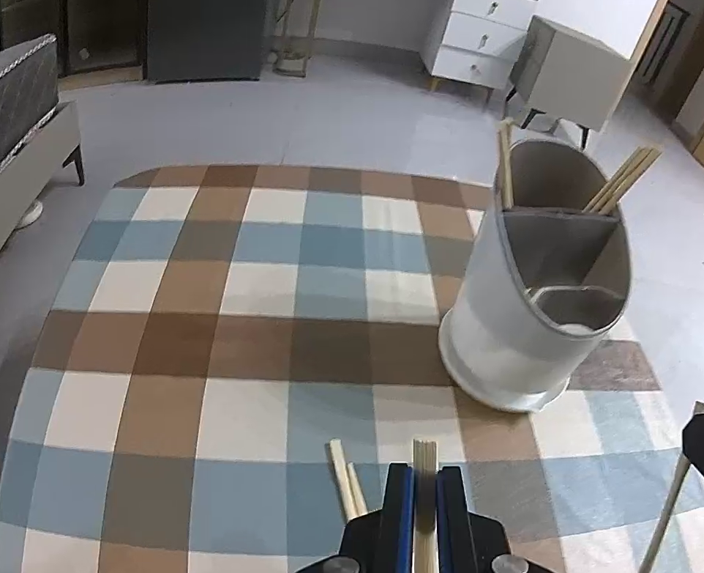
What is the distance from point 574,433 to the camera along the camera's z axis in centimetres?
32.0

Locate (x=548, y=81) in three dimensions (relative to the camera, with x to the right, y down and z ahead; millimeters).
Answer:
(734, -856, 1561)

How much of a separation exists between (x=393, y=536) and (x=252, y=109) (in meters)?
1.61

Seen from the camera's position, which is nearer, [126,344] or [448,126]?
[126,344]

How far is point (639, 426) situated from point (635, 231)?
4.097 feet

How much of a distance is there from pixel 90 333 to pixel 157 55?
166.2cm

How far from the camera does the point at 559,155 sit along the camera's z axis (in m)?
0.28

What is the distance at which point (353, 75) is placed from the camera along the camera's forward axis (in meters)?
1.86

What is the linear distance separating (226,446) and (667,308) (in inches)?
48.19

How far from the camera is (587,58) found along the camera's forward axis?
145.3 cm

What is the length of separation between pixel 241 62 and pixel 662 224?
175.2cm

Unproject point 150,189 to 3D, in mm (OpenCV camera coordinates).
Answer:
(-236, -120, 486)

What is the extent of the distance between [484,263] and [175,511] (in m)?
0.25

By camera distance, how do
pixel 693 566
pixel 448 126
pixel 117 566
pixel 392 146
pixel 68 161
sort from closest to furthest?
1. pixel 117 566
2. pixel 693 566
3. pixel 68 161
4. pixel 392 146
5. pixel 448 126

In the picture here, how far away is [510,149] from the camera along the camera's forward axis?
26.3cm

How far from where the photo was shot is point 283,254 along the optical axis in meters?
0.43

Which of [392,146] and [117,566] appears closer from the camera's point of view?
[117,566]

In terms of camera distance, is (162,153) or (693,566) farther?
(162,153)

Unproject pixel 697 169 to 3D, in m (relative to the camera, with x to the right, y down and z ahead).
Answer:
(2.080, -0.855, 2.166)

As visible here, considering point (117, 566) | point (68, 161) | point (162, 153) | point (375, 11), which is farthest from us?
point (375, 11)

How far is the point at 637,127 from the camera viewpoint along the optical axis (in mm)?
2360

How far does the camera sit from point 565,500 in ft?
0.91

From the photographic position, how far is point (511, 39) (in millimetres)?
1630
